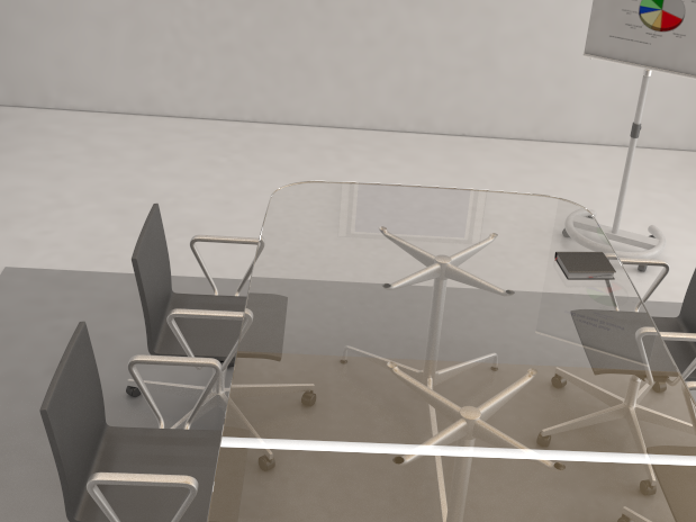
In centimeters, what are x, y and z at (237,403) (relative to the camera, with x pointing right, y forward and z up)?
(-30, 281, -39)

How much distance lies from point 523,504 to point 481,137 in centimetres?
446

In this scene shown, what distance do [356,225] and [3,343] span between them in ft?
5.24

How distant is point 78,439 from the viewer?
285 centimetres

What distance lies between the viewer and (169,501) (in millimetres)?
2884

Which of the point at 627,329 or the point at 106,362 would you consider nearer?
the point at 627,329

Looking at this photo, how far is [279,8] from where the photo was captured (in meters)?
6.30

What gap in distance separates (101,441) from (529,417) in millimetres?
1281

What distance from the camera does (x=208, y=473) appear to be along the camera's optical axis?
9.83 ft

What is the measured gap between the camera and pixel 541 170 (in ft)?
20.6

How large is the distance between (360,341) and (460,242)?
2.64 ft

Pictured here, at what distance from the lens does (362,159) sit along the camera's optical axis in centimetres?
624

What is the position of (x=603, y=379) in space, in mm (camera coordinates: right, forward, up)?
(775, 3014, -360)

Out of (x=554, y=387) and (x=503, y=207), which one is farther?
(x=503, y=207)

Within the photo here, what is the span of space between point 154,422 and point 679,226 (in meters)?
3.32

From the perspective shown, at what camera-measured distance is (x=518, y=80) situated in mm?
6525

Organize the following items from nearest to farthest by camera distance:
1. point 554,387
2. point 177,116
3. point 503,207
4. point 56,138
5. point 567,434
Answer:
point 567,434
point 554,387
point 503,207
point 56,138
point 177,116

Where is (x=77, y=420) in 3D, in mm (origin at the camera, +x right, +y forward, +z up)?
(-753, 2851, -441)

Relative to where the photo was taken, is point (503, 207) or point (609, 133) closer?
point (503, 207)

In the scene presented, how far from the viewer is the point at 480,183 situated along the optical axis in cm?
603

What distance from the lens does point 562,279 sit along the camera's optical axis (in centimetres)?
355

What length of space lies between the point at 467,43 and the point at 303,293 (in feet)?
11.6

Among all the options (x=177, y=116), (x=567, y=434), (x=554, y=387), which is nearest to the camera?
(x=567, y=434)
